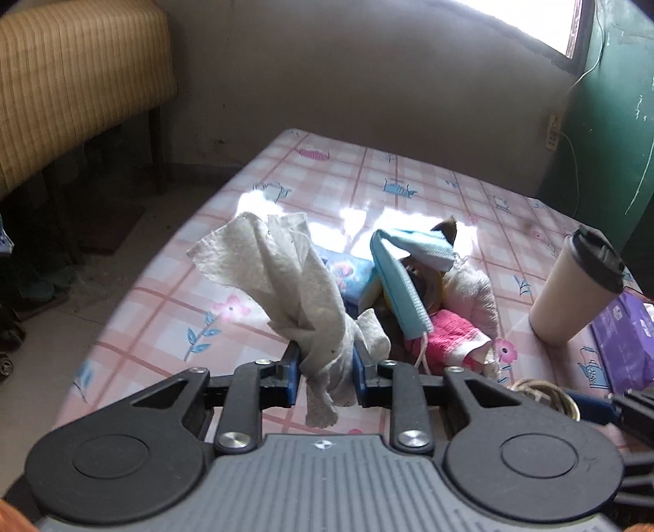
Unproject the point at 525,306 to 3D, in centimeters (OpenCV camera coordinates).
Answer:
(24.2, 3.2, 31.1)

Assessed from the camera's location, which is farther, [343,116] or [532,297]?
[343,116]

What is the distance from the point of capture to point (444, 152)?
1056 mm

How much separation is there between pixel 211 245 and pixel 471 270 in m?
0.230

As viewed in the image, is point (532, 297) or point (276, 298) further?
point (532, 297)

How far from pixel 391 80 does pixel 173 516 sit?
1.165m

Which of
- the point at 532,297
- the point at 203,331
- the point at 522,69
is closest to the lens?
the point at 203,331

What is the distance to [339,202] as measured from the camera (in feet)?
1.313

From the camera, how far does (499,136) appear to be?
3.175ft

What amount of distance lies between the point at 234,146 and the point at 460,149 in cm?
89.8

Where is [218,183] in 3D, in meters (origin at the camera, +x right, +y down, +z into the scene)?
(-0.452, -0.405, 1.184)

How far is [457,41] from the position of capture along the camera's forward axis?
2.482 feet

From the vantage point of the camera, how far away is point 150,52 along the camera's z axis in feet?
1.997

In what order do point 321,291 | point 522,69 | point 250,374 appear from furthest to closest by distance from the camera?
point 522,69
point 321,291
point 250,374

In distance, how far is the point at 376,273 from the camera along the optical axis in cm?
23.8

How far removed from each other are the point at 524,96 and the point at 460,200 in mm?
859

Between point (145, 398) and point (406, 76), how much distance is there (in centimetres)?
115.2

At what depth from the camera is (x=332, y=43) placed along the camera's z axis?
817mm

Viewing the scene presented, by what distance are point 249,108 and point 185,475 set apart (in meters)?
1.193

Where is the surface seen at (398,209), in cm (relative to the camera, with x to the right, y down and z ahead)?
(10.3, -10.0, 41.7)

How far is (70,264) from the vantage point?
0.720m

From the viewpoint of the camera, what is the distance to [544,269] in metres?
0.379

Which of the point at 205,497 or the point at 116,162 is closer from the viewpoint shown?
the point at 205,497
